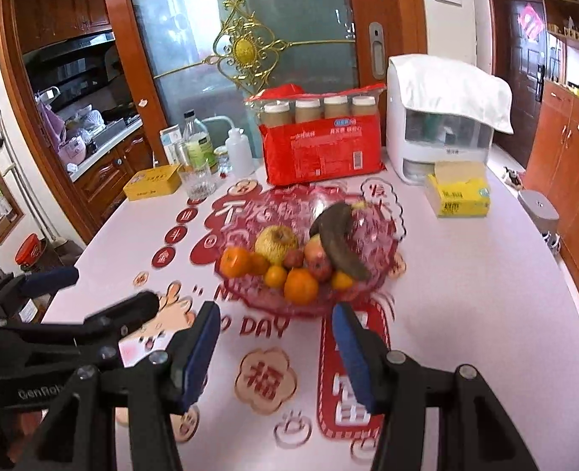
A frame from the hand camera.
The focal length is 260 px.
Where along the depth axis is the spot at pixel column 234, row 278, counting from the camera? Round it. Roughly 35 cm.
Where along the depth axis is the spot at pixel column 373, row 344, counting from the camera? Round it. Roughly 9 cm.
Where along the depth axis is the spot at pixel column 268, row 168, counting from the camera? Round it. Roughly 59 cm.
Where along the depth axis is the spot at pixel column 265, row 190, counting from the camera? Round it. Roughly 61 cm.
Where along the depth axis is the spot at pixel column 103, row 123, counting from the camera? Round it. Roughly 134 cm.
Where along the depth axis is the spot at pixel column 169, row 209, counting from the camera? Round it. Roughly 61 cm.
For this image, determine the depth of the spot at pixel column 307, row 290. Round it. That's 33 cm.
